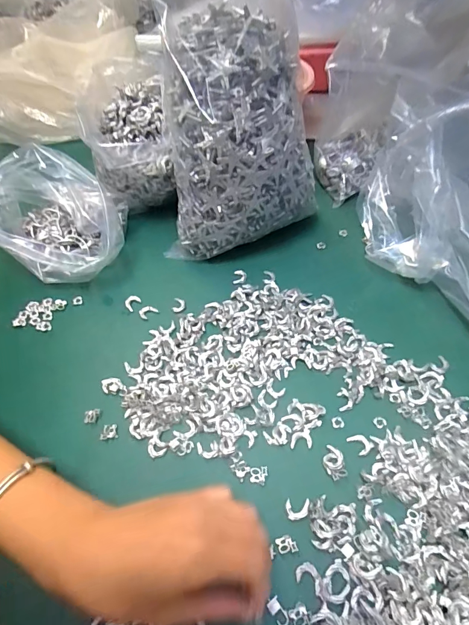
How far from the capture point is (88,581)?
21.0 centimetres

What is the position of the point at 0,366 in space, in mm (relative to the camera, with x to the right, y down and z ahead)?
(-226, 53, 375)

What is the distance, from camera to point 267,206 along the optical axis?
16.10 inches

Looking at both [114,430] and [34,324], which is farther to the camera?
[34,324]

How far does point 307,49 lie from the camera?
0.597 metres

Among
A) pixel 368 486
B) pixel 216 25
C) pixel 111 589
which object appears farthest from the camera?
pixel 216 25

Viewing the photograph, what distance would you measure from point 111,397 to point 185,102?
28.0 centimetres

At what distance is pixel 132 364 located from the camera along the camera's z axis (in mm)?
378

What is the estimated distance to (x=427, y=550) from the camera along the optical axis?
28.1 cm

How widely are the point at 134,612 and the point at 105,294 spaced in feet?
0.999

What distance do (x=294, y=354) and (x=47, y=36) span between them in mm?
804

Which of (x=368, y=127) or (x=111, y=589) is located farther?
(x=368, y=127)

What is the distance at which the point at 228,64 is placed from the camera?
0.337 metres

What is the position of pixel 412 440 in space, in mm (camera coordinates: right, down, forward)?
(145, 105, 329)

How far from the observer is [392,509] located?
0.300 metres

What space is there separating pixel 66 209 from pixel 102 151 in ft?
0.258

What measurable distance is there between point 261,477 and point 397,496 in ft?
0.338

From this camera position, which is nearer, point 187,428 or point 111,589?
point 111,589

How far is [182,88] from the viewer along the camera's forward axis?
363 millimetres

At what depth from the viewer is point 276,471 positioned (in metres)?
0.320

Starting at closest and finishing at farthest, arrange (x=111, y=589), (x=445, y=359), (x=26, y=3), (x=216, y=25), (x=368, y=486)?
(x=111, y=589) → (x=368, y=486) → (x=216, y=25) → (x=445, y=359) → (x=26, y=3)

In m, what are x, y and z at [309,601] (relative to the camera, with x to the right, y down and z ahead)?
(0.049, 0.192, 0.264)

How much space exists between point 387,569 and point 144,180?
16.65 inches
